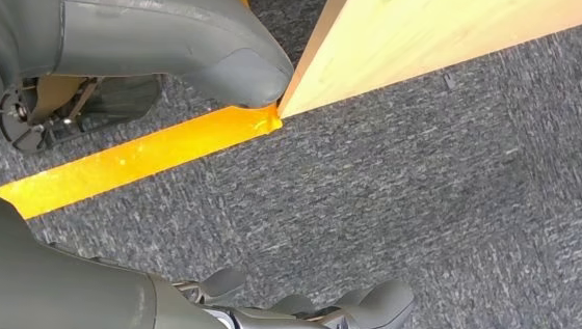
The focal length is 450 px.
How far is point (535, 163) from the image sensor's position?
773 mm

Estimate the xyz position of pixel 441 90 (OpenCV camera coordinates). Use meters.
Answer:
(0.253, -0.123, 0.759)

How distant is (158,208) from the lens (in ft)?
2.337

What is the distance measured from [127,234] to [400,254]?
17.67 inches

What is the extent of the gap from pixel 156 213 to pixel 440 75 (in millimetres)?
520

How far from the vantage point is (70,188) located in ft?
2.299

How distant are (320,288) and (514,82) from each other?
19.04 inches

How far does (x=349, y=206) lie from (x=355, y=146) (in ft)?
0.323

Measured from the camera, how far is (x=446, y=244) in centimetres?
75.6

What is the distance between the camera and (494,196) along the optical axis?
2.510 feet

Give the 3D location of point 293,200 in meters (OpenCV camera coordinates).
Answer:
(0.005, 0.060, 0.733)

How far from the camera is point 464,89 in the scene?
76.3cm

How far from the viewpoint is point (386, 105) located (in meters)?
0.750

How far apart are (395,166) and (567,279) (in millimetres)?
374

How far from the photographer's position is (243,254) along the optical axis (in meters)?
0.723

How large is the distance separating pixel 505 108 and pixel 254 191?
1.483 feet

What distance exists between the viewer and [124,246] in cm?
70.6

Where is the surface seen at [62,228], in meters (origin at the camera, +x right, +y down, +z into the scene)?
(-0.359, 0.102, 0.698)
